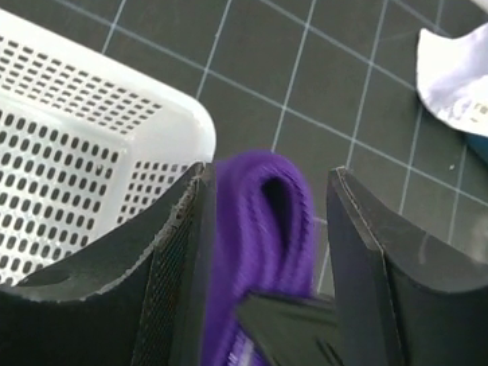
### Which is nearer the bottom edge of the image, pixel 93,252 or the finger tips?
pixel 93,252

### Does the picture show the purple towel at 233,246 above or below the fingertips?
below

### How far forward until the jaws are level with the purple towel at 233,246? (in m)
around 0.014 metres

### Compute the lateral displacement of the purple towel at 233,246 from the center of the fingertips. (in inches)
0.6 inches left

